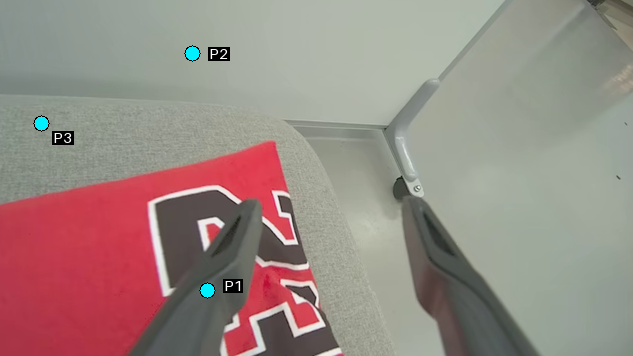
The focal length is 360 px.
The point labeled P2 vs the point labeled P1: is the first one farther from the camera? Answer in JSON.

{"answer": true}

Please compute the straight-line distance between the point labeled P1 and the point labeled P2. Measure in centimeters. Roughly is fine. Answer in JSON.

{"answer_cm": 55}

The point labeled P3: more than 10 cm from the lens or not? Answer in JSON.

{"answer": true}

